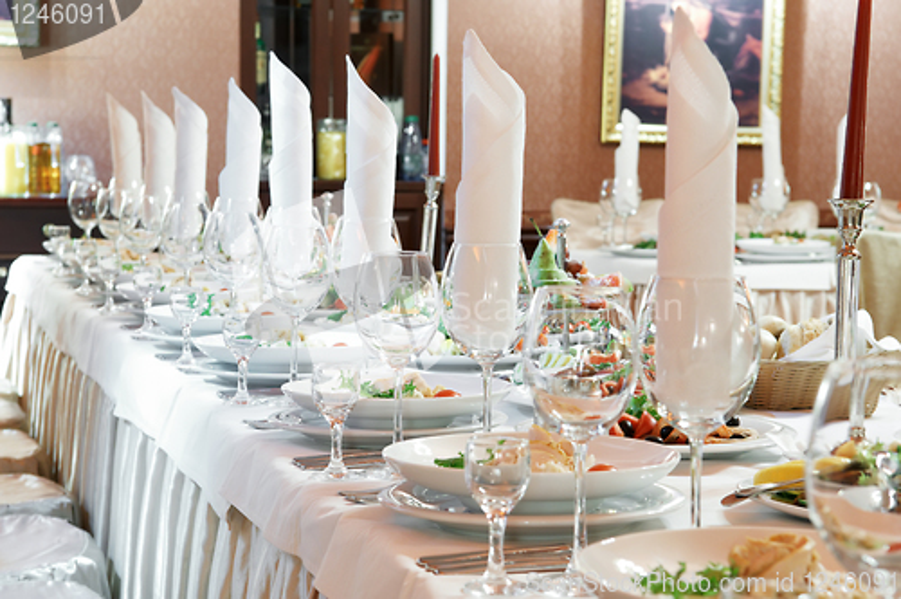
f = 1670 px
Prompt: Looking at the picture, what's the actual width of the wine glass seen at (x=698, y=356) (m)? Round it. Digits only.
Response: 0.10

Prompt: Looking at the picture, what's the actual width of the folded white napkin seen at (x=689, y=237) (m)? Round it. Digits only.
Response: 0.06

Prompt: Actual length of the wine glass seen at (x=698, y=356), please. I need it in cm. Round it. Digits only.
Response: 21

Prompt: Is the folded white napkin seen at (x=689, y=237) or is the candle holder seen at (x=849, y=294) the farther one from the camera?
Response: candle holder

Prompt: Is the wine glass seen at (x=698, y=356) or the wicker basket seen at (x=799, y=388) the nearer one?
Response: wine glass

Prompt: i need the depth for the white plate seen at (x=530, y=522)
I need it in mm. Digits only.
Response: 1475

